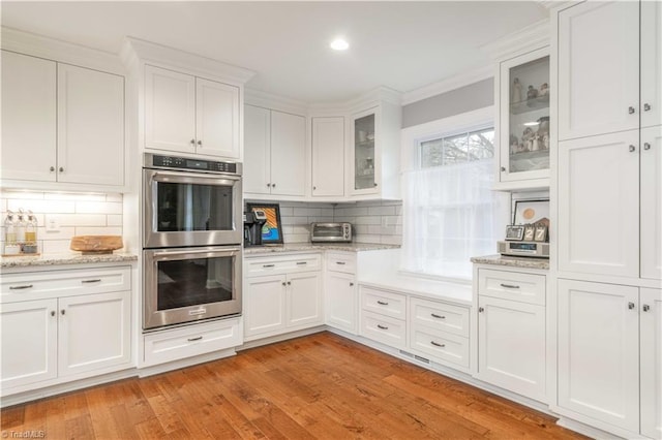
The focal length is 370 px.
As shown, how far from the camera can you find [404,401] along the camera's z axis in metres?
2.41

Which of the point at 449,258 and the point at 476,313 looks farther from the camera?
the point at 449,258

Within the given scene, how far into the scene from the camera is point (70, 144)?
2736mm

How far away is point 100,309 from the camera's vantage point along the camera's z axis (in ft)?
8.63

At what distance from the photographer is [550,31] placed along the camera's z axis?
214 cm

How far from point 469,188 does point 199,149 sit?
7.61ft

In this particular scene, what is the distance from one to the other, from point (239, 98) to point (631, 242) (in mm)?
2931

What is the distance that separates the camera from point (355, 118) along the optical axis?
395 centimetres

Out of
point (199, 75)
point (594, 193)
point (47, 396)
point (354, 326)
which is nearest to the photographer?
point (594, 193)

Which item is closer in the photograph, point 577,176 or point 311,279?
point 577,176

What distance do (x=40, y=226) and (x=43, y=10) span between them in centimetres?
153

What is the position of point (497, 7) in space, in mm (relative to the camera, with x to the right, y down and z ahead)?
(1019, -1304, 2248)

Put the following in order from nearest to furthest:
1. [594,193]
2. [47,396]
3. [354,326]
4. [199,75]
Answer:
1. [594,193]
2. [47,396]
3. [199,75]
4. [354,326]

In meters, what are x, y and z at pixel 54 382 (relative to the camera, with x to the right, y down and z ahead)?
(-1.85, 1.09, 2.45)

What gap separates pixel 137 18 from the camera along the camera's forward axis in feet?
7.72

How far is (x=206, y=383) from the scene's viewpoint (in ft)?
8.80

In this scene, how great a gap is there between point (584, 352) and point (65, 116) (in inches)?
147

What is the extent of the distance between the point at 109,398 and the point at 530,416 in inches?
107

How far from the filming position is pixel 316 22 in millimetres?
2414

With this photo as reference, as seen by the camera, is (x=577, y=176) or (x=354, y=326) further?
(x=354, y=326)

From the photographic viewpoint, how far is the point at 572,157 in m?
2.04

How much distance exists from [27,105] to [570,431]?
4.05 meters

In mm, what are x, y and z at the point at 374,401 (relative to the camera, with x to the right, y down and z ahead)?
(290, 1199, 2420)
